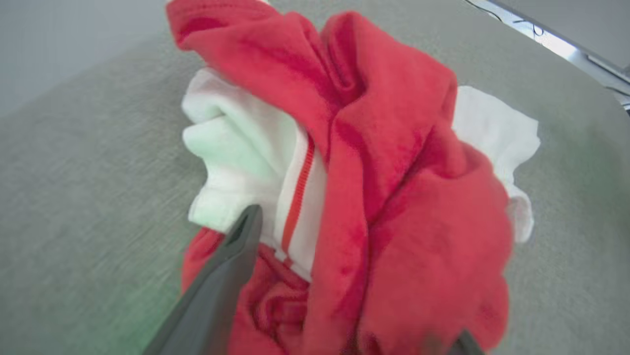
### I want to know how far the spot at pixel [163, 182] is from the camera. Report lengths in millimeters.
Somewhere near 129 mm.

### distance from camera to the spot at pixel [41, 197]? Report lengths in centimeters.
I'd estimate 11.9 cm.

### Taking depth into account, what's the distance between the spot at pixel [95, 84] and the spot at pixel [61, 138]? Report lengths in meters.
0.050 m or so.

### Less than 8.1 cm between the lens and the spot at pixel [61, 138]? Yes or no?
no

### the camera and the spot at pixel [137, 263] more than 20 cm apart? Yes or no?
no

